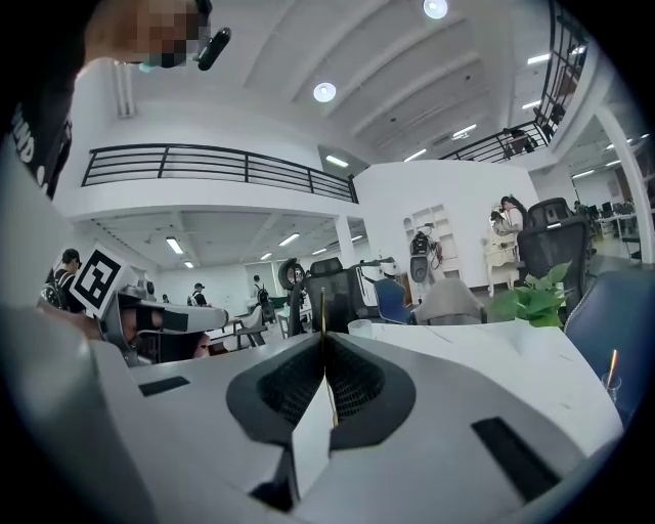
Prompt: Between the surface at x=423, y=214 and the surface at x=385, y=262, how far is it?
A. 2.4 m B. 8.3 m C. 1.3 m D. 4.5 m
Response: C. 1.3 m

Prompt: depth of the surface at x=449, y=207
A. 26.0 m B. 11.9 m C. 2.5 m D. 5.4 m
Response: C. 2.5 m

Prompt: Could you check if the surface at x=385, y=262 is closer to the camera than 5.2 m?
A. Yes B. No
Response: A. Yes

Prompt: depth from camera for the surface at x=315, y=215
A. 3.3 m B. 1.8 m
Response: A. 3.3 m

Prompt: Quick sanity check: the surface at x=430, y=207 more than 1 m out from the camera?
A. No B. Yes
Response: B. Yes

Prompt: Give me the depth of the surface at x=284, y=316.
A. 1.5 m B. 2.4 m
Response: B. 2.4 m

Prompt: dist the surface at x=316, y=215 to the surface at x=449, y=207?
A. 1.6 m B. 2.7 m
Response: B. 2.7 m

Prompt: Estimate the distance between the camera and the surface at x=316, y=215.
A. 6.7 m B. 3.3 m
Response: B. 3.3 m

